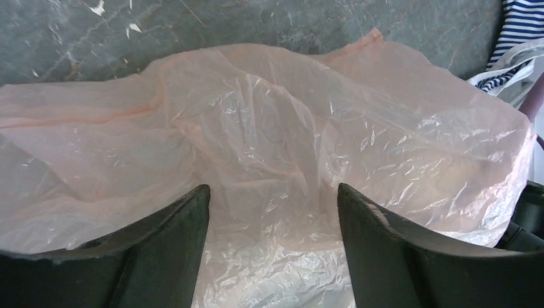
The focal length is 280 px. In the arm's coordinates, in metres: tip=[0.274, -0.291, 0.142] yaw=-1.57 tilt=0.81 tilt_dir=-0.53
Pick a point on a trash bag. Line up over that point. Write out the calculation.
Trash bag: at (269, 115)
Going straight down, the gripper lands at: (257, 179)
Offset right in the image ≈ 0.018 m
Offset up in the image ≈ 0.036 m
Image right, in the arm's axes = (cos(yaw), sin(yaw)) = (cos(-1.57), sin(-1.57)) = (0.001, -1.000)
Image up, in the arm's axes = (-sin(yaw), cos(yaw)) = (1.000, 0.001)
Move = offset right × image right + offset up × image up = 0.018 × (0.001, -1.000) + 0.036 × (1.000, 0.001) = (0.036, -0.018) m
Target = tip + move = (0.274, -0.291) + (0.036, -0.018) = (0.310, -0.309) m
Length of the move = √(0.036² + (-0.018)²) = 0.040 m
Lined up to begin with (within 0.02 m)? 0.040 ≥ 0.02, so no
